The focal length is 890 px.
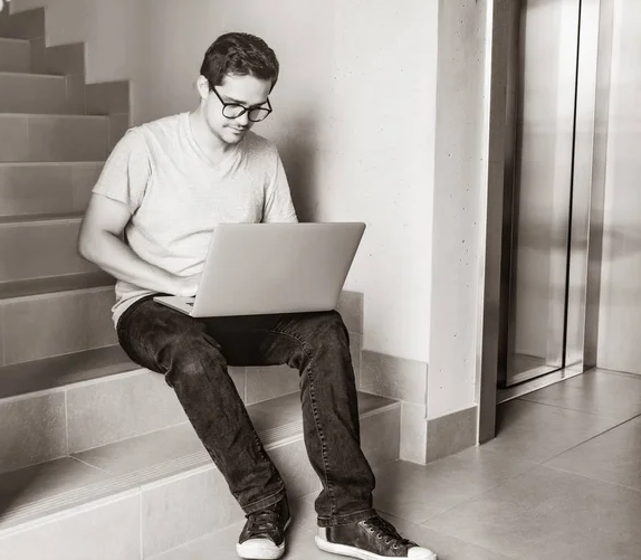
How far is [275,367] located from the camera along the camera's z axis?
2641 mm

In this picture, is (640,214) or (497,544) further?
(640,214)

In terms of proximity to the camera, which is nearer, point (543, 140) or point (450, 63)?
point (450, 63)

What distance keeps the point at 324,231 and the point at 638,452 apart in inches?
55.4

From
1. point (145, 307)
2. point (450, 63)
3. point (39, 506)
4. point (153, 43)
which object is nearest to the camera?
point (39, 506)

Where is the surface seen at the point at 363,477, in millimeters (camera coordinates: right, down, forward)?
(100, 459, 2059)

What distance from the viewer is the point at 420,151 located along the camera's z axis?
2.59 m

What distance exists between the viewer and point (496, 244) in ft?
9.19

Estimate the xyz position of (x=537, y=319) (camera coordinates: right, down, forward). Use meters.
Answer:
(0.88, 0.16, 3.60)

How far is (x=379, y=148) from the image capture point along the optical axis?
8.81 feet

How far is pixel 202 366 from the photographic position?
77.8 inches

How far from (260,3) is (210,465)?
1.59 metres

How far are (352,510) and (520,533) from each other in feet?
1.46

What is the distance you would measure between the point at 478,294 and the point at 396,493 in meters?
0.70

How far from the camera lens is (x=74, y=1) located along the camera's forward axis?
382 cm

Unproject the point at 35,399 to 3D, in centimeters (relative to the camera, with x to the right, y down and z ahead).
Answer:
(-66, 28, 206)

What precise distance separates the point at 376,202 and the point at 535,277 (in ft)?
3.63

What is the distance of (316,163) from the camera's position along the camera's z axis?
9.41ft

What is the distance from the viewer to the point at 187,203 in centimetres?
227

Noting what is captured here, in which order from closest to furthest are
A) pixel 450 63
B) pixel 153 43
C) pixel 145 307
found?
pixel 145 307 < pixel 450 63 < pixel 153 43

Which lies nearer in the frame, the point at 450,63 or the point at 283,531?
the point at 283,531

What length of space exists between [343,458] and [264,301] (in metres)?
0.41

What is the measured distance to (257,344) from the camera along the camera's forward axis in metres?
2.29
